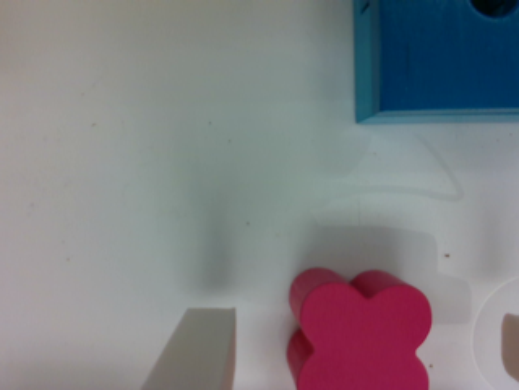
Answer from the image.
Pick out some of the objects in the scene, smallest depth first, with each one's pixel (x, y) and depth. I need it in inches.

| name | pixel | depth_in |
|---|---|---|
| blue box | [417, 60] | 5.7 |
| pink flower-shaped block | [367, 332] | 5.8 |

